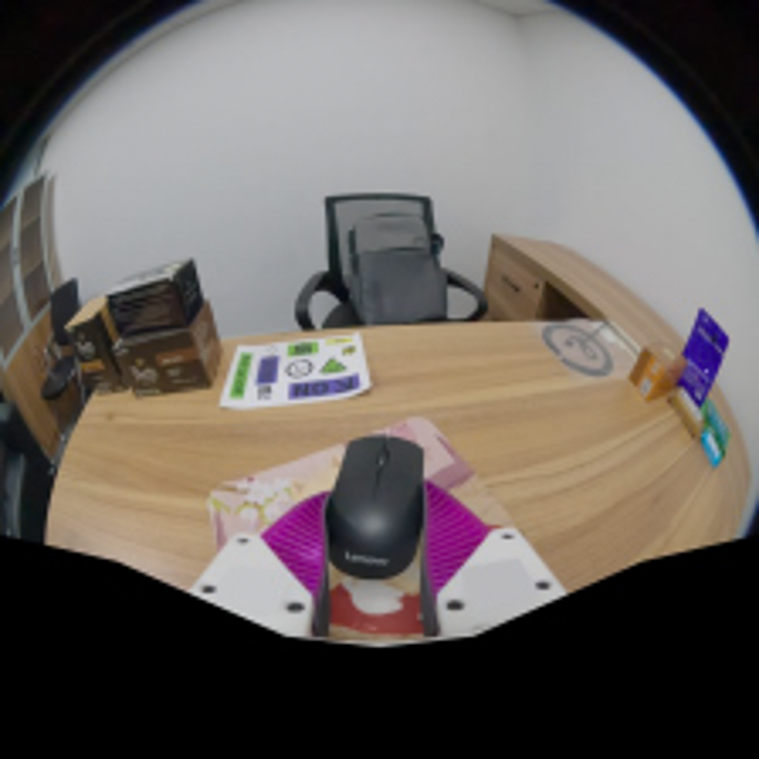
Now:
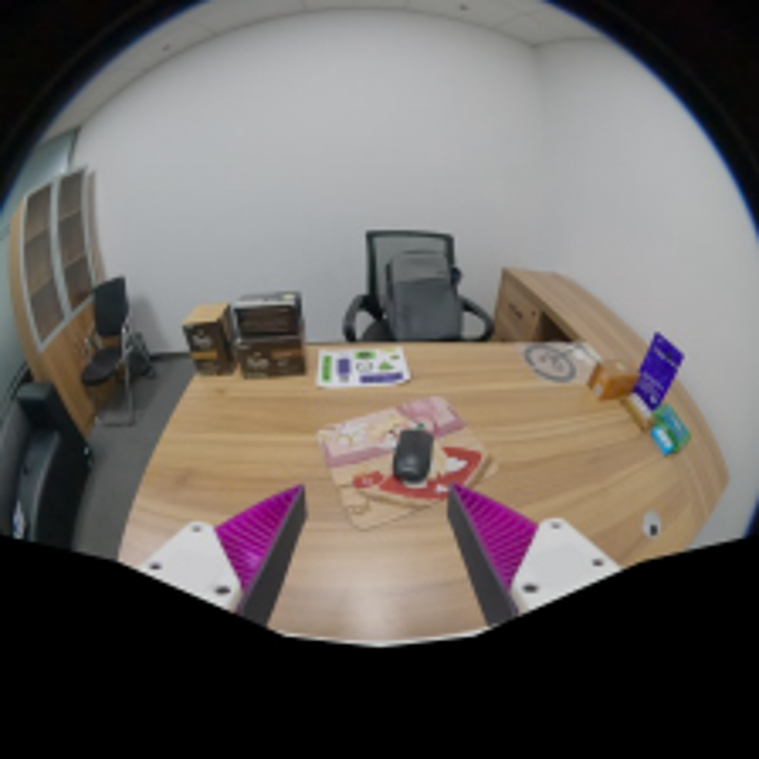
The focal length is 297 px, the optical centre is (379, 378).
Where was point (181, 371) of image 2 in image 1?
hidden
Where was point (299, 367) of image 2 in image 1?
[200, 376]
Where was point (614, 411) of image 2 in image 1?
[666, 415]
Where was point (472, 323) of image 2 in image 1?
[460, 300]
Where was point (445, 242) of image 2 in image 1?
[422, 204]
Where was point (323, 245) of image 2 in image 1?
[280, 221]
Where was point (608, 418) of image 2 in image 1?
[662, 427]
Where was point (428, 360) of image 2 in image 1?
[401, 354]
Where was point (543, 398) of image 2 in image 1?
[584, 405]
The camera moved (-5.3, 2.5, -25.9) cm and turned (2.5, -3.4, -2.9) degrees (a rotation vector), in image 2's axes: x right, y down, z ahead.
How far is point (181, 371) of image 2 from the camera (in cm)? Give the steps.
Same point in image 1: hidden, so can't triangulate
Depth by eye: about 183.2 cm
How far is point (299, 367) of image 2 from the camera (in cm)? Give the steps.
Same point in image 1: (200, 376)
Lens distortion: too large to triangulate
Depth by eye: about 62.2 cm
